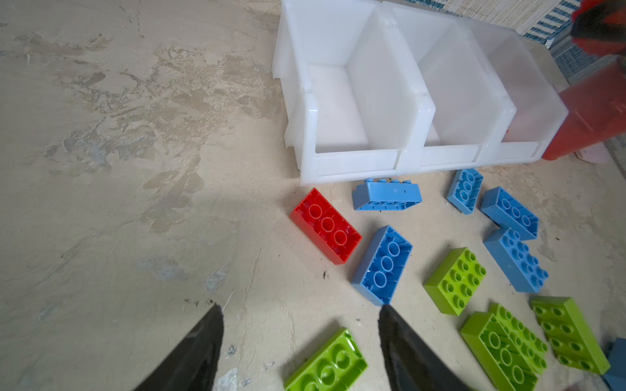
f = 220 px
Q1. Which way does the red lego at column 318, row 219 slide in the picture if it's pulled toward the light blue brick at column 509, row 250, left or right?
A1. right

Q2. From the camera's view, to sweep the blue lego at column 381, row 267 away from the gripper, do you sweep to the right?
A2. yes

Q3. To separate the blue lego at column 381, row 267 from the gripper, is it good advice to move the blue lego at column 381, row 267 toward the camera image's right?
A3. yes

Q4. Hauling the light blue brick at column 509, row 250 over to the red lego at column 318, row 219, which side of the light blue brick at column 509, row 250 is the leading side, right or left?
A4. left

